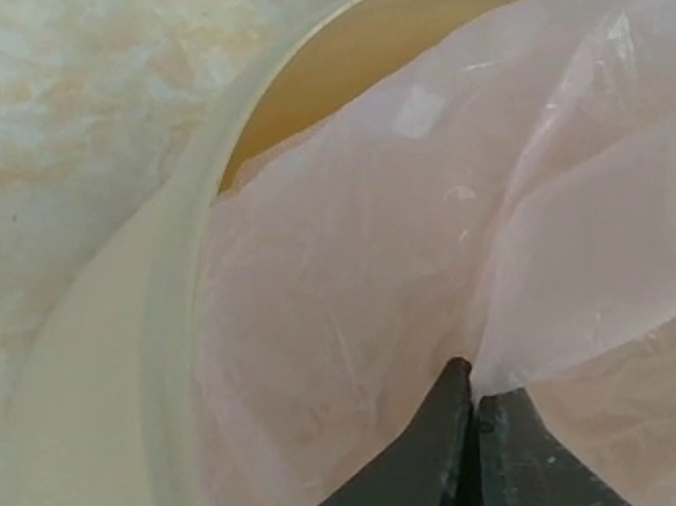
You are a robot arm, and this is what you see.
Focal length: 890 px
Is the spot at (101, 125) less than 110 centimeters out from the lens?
Yes.
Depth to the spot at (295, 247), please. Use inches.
7.1 inches.
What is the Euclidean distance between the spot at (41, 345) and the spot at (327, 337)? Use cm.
24.1 centimeters.
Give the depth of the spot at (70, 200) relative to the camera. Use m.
0.429 meters.
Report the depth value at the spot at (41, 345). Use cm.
38.5 centimeters.
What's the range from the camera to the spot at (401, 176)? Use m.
0.173 meters.
